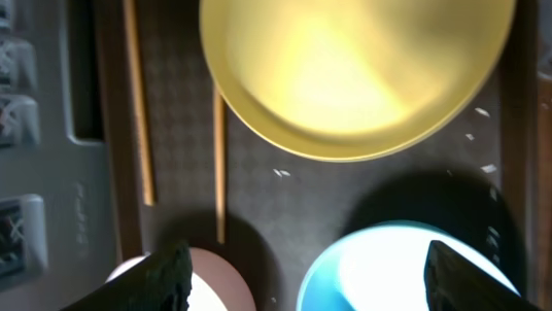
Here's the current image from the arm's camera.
> State the lateral offset of the light-blue bowl at pixel column 363, row 288 with respect to the gripper tips. I need it in millimeters. Format: JSON Use signs: + is left.
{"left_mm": -39}
> tcp to the light-blue bowl at pixel column 363, row 288 along the approach axis, how far
I need it in millimeters. Format: JSON
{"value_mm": 93}
